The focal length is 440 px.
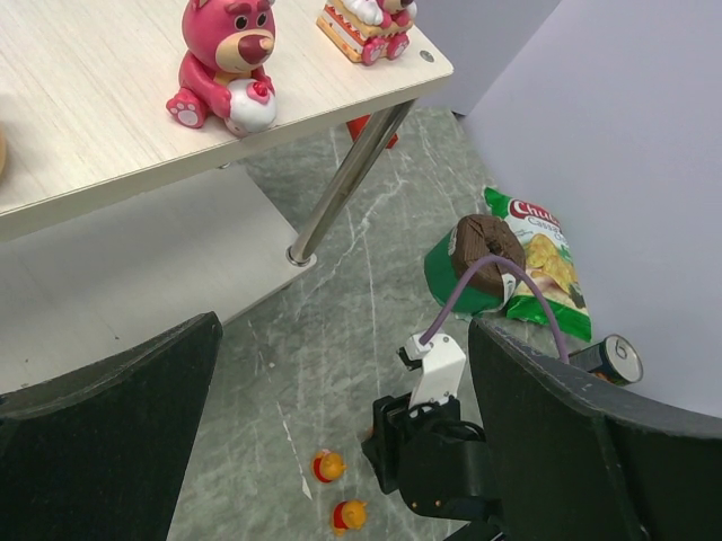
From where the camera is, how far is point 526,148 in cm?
90.8

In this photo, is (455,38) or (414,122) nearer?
(455,38)

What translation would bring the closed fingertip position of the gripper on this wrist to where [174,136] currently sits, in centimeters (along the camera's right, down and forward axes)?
(-7.1, -7.4, 3.2)

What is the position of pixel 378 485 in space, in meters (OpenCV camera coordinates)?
(0.022, 0.243, 0.504)

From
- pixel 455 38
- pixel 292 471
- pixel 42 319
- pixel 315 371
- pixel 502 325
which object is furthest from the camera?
pixel 455 38

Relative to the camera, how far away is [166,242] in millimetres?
465

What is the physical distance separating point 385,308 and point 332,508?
268 mm

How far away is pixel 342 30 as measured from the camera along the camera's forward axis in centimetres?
26.1

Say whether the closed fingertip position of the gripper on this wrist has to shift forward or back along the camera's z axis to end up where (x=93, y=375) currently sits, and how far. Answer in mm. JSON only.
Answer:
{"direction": "back", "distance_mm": 59}

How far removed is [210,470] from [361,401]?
0.19 m

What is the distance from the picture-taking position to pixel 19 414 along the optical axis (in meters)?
0.07

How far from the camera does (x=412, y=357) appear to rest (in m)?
0.41

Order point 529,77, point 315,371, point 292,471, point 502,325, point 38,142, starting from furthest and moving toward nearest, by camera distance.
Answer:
point 529,77, point 502,325, point 315,371, point 292,471, point 38,142

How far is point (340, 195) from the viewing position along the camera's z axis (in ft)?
1.40

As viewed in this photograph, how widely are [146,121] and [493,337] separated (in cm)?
15.9

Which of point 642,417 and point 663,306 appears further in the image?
point 663,306

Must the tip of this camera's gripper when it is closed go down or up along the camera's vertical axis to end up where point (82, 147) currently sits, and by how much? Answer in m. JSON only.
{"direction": "up", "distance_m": 0.064}

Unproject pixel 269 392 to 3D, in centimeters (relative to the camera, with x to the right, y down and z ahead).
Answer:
(-10.3, 13.6, 50.0)

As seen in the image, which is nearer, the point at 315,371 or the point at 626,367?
the point at 315,371

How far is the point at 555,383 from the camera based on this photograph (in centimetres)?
8.9

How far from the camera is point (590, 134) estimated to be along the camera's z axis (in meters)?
0.80

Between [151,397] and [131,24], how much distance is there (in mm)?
184

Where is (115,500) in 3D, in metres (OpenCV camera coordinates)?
(-0.049, 0.046, 0.087)

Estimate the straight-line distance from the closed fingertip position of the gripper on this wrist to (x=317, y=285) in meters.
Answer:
0.46

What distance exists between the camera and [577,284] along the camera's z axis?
73.4 centimetres

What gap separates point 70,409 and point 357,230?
2.025 ft

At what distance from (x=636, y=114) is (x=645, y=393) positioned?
49.1cm
